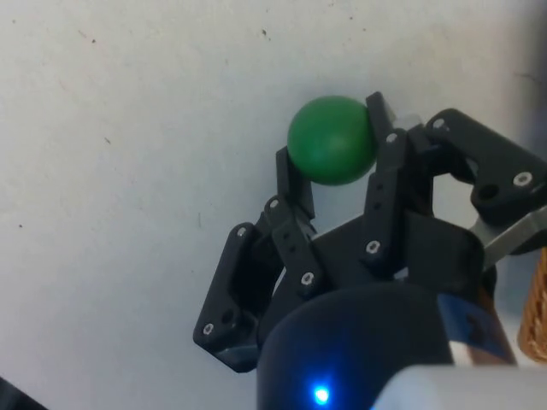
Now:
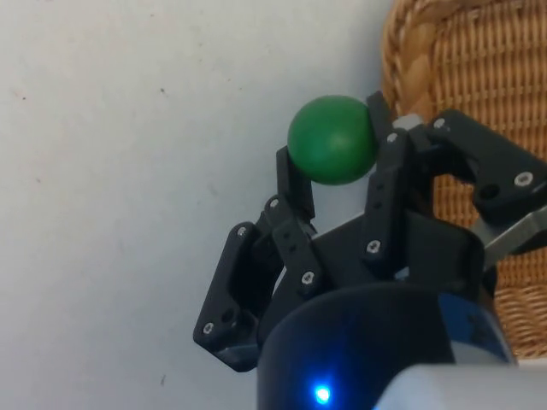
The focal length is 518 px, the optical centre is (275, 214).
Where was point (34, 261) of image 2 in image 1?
[98, 235]
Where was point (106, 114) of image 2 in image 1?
[193, 61]
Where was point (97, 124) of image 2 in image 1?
[182, 74]
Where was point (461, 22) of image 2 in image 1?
out of view
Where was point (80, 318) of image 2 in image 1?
[146, 298]
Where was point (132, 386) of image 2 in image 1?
[198, 372]
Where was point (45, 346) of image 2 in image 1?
[105, 327]
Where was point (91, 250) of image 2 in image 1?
[164, 225]
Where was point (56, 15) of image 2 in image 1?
out of view
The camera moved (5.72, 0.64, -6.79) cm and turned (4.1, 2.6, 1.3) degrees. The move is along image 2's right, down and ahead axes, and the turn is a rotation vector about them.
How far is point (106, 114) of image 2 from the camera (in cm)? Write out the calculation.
Same point in image 1: (193, 61)
Lens distortion: small
Without the rotation = (193, 61) rotated by (-4.1, -2.6, -1.3) degrees = (167, 102)
Parallax in x = 167 - 106 = 61 px
Pixels from centre = 167 - 275 = -108 px
Depth = (focal length * move right - pixels from centre * move ahead) / parallax = (518 * 5.72 - (-108) * (-6.79)) / 61 = (2962.96 - 733.32) / 61 = 2229.64 / 61 = 36.6 cm
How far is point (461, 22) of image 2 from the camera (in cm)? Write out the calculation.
Same point in image 1: out of view, so can't triangulate
Depth: about 31.8 cm
